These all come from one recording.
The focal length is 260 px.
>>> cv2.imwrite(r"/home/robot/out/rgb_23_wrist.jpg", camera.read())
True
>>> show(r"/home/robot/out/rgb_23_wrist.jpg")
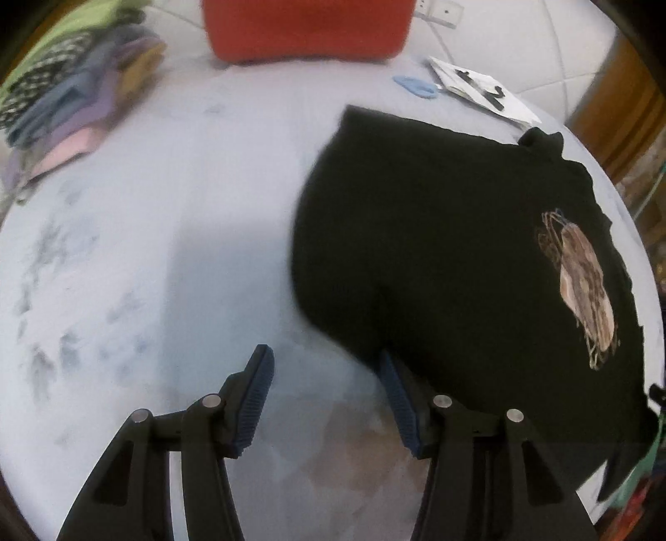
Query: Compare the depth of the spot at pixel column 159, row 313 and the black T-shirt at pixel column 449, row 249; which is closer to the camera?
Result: spot at pixel column 159, row 313
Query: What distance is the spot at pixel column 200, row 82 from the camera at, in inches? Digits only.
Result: 9.5
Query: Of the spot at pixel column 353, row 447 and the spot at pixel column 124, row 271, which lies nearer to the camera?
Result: spot at pixel column 353, row 447
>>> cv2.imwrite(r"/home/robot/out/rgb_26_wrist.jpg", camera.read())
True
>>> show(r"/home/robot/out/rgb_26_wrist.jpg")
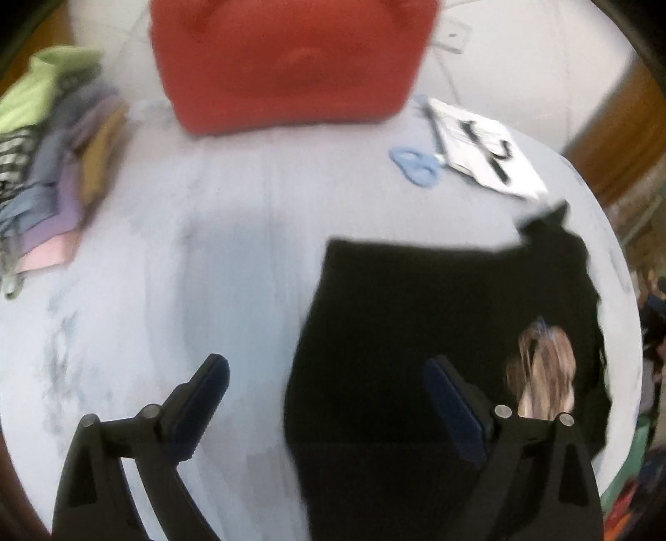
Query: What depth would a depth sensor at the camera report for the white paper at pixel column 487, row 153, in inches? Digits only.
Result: 12.1
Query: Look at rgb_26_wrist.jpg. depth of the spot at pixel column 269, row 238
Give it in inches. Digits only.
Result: 8.9
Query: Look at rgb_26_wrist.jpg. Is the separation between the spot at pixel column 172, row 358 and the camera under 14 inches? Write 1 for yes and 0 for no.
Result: 1
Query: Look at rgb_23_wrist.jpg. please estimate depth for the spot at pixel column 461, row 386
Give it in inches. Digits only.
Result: 4.9
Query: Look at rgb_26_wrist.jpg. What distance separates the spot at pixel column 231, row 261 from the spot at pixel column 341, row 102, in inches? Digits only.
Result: 8.8
